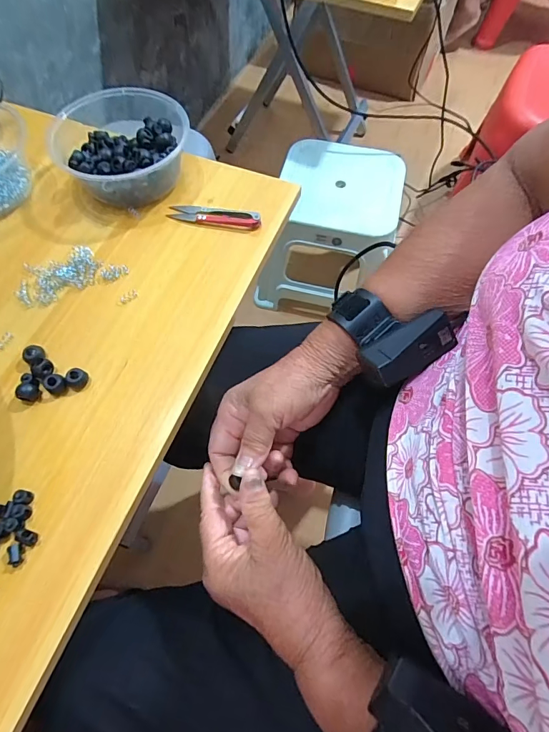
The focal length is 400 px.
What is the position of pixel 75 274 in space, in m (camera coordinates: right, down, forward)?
(-0.197, -0.091, 0.397)

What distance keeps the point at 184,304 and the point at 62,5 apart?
0.744m

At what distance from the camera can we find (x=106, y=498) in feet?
1.029

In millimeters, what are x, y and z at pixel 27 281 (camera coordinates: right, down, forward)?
(-244, -84, 395)

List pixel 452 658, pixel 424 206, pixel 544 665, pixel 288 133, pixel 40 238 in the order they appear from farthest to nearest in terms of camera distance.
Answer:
1. pixel 288 133
2. pixel 424 206
3. pixel 40 238
4. pixel 452 658
5. pixel 544 665

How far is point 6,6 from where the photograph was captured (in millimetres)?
639

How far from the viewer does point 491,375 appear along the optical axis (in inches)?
7.88

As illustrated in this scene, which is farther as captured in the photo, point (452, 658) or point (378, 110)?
point (378, 110)

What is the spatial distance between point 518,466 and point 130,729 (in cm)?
30.7

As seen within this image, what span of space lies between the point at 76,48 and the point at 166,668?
1.012 m

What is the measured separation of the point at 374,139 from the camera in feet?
4.190

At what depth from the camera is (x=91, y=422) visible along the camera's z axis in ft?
1.114

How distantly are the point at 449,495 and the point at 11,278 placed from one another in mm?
432

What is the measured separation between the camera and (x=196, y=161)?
1.534 feet

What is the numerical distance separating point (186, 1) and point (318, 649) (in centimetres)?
132.0

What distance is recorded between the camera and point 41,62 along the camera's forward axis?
714 millimetres

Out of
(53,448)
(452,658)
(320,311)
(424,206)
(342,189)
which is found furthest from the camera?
(424,206)

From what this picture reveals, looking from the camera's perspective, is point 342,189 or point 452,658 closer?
point 452,658

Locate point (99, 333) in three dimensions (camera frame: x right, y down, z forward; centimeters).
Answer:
(-16.4, -3.0, 37.4)

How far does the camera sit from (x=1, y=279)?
40.1 centimetres

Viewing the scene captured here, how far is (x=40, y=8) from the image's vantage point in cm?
69.1

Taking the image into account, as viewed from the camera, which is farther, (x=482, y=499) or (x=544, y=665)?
(x=482, y=499)

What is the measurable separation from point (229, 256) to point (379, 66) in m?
1.258
